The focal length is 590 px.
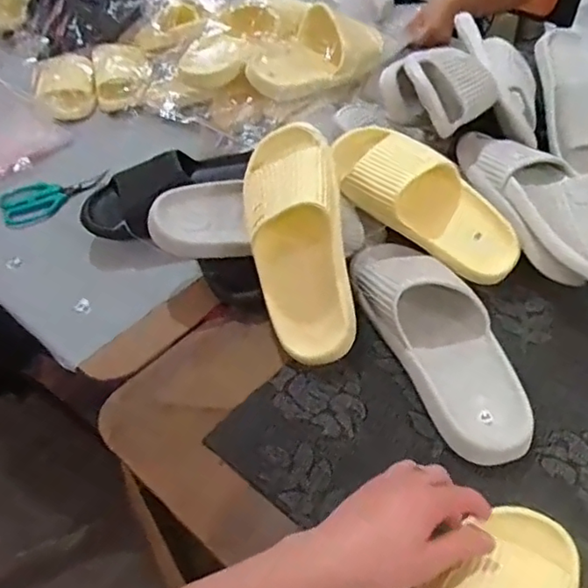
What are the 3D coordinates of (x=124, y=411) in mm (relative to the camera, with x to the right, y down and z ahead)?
(-169, 117, 593)

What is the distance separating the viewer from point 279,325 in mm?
616

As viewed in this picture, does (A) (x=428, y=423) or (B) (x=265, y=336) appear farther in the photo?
(B) (x=265, y=336)

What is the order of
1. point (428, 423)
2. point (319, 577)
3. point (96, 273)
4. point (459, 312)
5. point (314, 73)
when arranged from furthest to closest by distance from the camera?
1. point (96, 273)
2. point (314, 73)
3. point (459, 312)
4. point (428, 423)
5. point (319, 577)

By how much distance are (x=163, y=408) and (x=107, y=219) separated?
262mm

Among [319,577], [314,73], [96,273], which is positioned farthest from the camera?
[96,273]

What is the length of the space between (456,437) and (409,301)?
0.151 m

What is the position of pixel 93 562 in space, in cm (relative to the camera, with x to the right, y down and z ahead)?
(-37.0, 49.5, 109.7)

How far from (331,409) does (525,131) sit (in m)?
0.484

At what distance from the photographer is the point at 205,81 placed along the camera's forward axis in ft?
2.795

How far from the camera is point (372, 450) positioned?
0.549m

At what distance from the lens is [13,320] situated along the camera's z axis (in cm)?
101.3

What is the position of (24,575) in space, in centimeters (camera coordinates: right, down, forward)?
(-50.3, 52.6, 111.0)

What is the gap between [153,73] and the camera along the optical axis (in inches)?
35.91

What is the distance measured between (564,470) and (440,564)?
196 mm

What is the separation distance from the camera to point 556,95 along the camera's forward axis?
85.1 cm

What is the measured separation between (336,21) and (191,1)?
289mm

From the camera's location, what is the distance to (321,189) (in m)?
0.609

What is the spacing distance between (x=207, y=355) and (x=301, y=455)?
0.156 metres

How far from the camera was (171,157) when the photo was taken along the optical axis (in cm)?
72.5

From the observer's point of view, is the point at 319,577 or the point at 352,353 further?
the point at 352,353

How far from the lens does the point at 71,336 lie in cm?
105.3

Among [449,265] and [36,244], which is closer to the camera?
[449,265]
